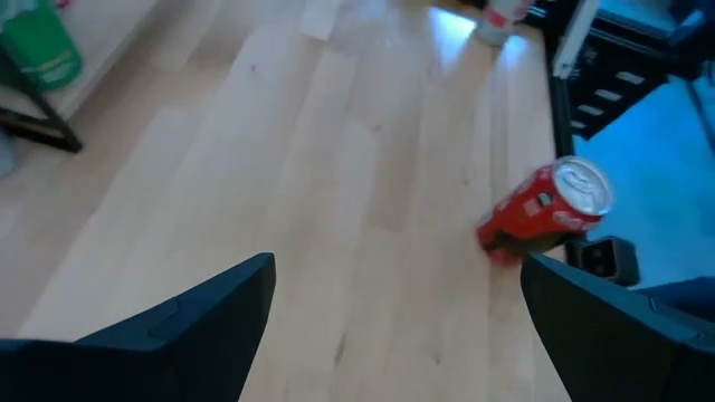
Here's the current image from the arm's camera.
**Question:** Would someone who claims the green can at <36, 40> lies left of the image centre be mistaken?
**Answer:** no

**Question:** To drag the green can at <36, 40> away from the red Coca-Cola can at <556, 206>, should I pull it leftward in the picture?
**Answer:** yes

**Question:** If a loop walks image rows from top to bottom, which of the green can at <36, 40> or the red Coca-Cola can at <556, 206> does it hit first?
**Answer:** the green can

